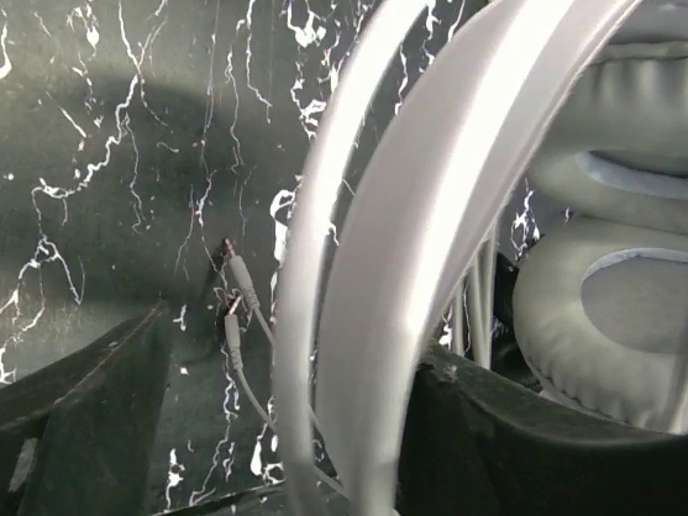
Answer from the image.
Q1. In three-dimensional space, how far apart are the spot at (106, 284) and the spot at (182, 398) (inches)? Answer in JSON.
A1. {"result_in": 3.6}

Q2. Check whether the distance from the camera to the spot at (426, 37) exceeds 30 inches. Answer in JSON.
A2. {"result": false}

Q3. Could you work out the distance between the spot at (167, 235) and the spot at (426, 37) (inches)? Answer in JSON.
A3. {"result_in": 9.8}

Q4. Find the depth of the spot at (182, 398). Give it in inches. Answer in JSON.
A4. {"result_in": 12.9}

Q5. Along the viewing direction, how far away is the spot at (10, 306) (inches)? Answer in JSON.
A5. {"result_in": 9.9}

